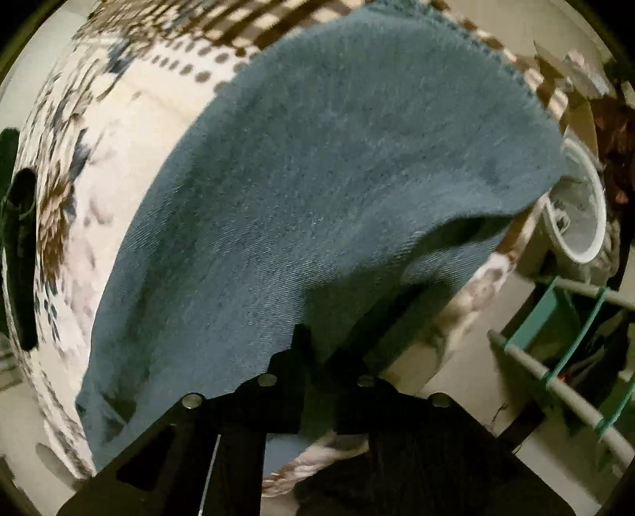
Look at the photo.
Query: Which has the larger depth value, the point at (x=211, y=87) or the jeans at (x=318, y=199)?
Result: the point at (x=211, y=87)
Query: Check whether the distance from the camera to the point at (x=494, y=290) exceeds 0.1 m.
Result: yep
